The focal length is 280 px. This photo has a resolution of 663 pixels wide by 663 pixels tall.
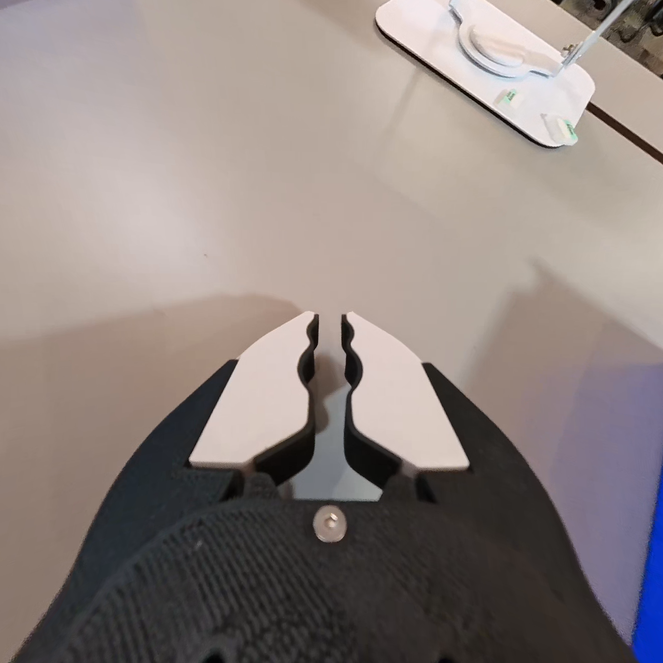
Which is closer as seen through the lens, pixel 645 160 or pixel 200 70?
pixel 200 70

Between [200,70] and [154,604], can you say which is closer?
[154,604]

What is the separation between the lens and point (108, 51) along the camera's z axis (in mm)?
196

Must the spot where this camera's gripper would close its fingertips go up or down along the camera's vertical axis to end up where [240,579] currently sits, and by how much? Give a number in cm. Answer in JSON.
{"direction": "down", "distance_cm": 4.6}

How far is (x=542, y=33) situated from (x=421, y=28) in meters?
0.18

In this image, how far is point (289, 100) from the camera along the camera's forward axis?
0.715ft

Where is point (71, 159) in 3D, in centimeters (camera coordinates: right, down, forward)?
(-15.5, -10.3, 16.6)

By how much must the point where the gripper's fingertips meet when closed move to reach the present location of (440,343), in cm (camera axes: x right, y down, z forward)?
(7.0, 1.5, 3.3)

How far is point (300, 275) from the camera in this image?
0.569ft

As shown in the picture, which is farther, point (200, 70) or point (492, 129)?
point (492, 129)

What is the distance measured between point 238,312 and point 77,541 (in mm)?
119

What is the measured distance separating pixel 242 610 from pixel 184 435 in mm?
41

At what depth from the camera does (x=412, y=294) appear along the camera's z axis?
7.31 inches

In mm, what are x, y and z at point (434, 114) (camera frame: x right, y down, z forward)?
(92, -195, 249)

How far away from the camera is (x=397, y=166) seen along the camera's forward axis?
21.9cm

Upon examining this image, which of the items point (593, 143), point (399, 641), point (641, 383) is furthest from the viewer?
point (593, 143)

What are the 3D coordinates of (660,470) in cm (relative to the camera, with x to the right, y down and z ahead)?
(21.4, 9.0, 18.1)

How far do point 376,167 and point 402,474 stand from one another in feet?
0.72

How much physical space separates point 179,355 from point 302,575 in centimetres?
12.8

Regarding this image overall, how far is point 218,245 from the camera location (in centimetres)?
16.8

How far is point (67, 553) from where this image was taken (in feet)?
0.37

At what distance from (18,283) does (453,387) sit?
8.13 inches

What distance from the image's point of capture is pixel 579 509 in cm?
16.2

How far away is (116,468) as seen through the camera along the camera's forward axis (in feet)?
0.41

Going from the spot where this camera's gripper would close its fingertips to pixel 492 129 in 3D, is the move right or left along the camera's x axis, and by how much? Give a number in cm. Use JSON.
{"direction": "right", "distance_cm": 15.1}

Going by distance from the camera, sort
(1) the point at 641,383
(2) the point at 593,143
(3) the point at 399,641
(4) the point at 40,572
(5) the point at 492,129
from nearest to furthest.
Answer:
1. (3) the point at 399,641
2. (4) the point at 40,572
3. (1) the point at 641,383
4. (5) the point at 492,129
5. (2) the point at 593,143

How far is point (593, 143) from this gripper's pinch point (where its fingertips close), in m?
0.36
